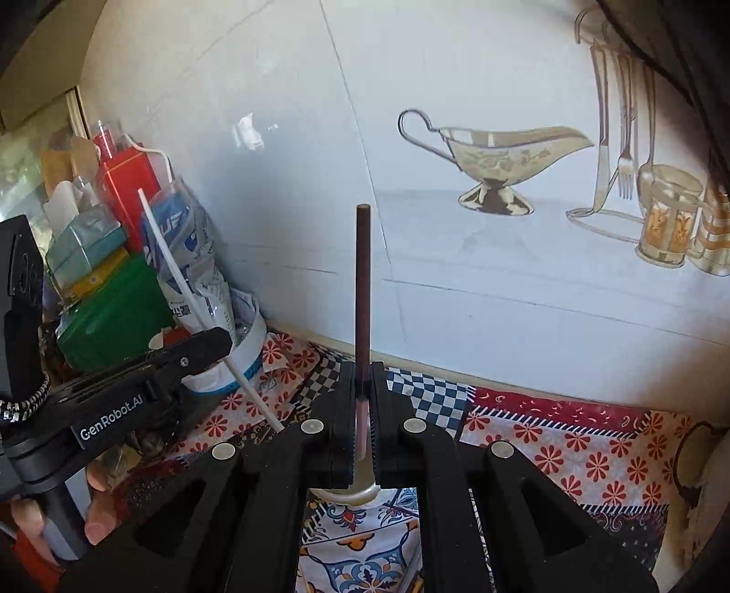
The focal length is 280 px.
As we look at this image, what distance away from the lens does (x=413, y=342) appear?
32.8 centimetres

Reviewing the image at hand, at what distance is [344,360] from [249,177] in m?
0.280

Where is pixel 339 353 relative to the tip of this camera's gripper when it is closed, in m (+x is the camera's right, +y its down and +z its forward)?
(-0.026, 0.039, 0.273)

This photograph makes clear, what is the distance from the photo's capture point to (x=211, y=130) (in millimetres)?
253

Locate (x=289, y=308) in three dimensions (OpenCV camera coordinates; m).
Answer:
(-0.103, 0.011, 0.424)

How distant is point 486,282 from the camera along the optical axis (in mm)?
224

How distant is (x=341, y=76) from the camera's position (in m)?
0.160

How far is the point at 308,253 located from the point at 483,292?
7.60 inches

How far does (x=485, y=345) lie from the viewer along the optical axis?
0.271 metres

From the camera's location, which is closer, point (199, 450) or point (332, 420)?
point (332, 420)

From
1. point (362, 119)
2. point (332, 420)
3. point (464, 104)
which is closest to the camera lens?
point (332, 420)

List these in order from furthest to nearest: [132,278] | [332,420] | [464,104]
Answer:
[132,278] → [464,104] → [332,420]

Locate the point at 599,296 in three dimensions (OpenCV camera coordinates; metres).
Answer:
(0.197, -0.004, 0.165)

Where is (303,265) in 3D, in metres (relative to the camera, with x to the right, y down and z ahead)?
(-0.064, -0.043, 0.336)

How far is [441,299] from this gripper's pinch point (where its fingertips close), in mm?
161

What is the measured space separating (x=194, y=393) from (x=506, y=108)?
533mm

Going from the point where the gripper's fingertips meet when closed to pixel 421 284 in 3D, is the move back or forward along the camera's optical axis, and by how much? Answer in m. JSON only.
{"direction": "forward", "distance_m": 0.135}

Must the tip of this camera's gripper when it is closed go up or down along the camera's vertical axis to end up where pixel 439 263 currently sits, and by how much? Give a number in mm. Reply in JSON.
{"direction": "up", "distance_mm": 69}

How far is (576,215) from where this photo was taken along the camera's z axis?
0.144 metres

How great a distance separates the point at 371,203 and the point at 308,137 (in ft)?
0.268

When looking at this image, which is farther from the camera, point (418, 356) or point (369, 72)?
point (418, 356)

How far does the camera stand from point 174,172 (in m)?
0.341

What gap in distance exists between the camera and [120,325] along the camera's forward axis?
14.29 inches

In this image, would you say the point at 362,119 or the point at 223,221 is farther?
the point at 223,221

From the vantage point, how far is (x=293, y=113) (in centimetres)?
19.9

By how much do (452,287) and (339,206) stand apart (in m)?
0.128

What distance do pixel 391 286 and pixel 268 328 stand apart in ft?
0.921
